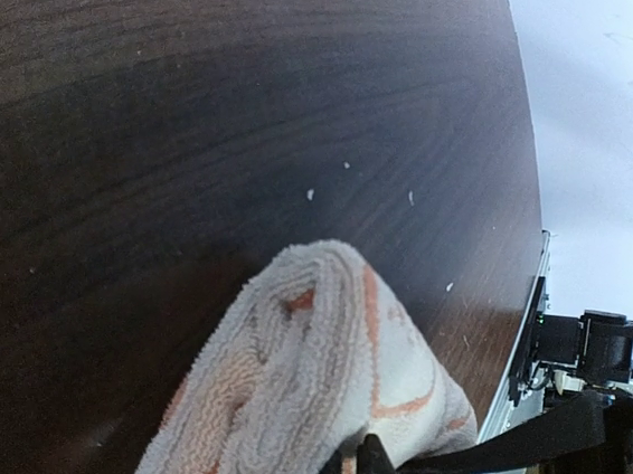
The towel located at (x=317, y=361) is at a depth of 7.4 cm.
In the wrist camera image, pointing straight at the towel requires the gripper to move up.
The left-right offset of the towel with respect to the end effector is 0.7 cm to the left.
